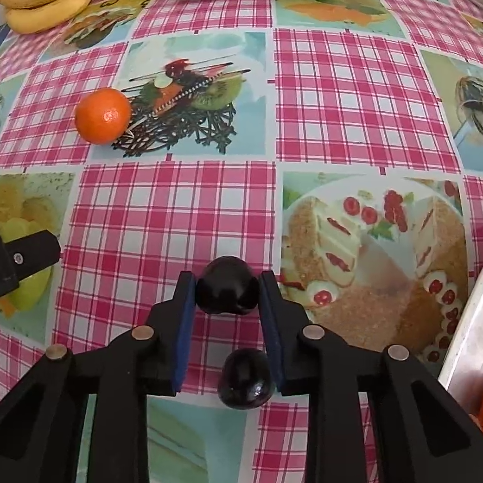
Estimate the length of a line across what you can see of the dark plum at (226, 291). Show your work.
Real size ≈ 2.4 cm
Endpoints: (226, 313), (228, 256)
Apparent size = √((228 - 226)² + (313 - 256)²) = 57 px
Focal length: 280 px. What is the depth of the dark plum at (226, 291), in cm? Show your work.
Distance = focal length · real size / apparent size = 280 · 2.4 / 57 = 11.8 cm
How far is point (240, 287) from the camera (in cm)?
11.1
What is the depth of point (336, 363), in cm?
6.0
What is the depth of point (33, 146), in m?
0.188
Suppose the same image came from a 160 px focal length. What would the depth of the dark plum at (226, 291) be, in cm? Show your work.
Distance = focal length · real size / apparent size = 160 · 2.4 / 57 = 6.7 cm
